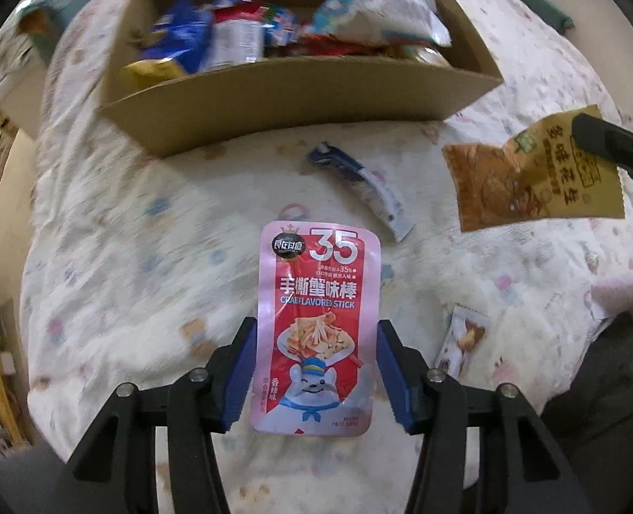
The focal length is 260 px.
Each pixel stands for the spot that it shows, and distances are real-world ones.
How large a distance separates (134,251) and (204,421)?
15.8cm

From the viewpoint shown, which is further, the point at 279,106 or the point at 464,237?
the point at 464,237

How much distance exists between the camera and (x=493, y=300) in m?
0.170

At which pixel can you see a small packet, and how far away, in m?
(462, 339), 0.156 m

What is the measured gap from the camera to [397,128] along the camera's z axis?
205mm

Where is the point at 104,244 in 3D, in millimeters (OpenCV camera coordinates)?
(-173, -11, 162)

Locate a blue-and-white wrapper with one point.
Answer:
(365, 186)

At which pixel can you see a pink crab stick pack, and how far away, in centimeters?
[318,322], 11.3 centimeters

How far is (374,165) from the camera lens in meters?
0.195

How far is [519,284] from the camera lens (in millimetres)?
172

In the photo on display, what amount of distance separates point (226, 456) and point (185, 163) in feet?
0.717

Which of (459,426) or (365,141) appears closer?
(459,426)

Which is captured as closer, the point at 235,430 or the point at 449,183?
the point at 235,430

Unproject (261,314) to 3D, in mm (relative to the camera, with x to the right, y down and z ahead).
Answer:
(-25, 26, 114)

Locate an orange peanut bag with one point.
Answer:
(535,182)

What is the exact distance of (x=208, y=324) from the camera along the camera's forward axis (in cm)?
15.2

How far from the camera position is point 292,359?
0.109m

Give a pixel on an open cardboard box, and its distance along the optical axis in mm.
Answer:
(297,101), 157 mm

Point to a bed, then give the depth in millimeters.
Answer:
(114, 249), 162 millimeters

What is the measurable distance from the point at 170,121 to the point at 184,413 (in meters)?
0.168

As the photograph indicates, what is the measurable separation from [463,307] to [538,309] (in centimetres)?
8.4

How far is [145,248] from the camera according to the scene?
6.44 inches

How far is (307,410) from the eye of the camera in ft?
0.356
